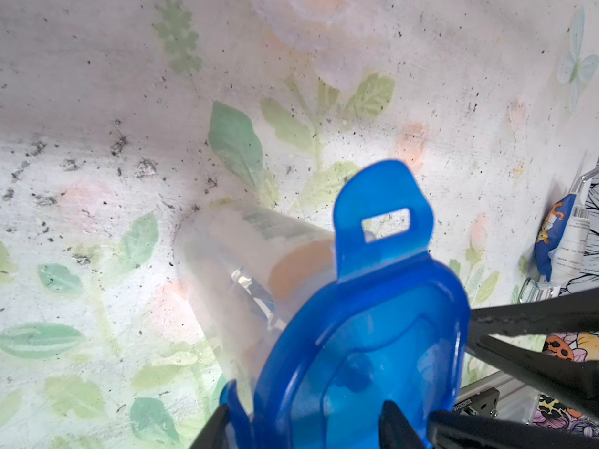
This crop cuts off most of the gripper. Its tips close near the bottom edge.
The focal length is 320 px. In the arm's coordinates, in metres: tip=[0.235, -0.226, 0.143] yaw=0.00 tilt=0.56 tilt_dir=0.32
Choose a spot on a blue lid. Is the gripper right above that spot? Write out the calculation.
Blue lid: at (356, 355)
Where the gripper would land: (309, 422)
Gap right in the picture ≈ 0.013 m
Gap up in the picture ≈ 0.019 m
Picture right, in the arm's axes = (cos(yaw), sin(yaw)) = (cos(0.00), sin(0.00)) = (1.000, 0.000)
Picture up, in the arm's axes = (-sin(yaw), cos(yaw)) = (0.000, 1.000)
Move = gap right · picture right + gap up · picture up = 0.013 · (1.000, 0.000) + 0.019 · (0.000, 1.000) = (0.013, 0.019) m
Goal = tip + move = (0.235, -0.226) + (0.013, 0.019) = (0.248, -0.207) m
Distance to move = √(0.013² + 0.019²) = 0.023 m
Lined up (within 0.02 m)? 0.023 ≥ 0.02, so no
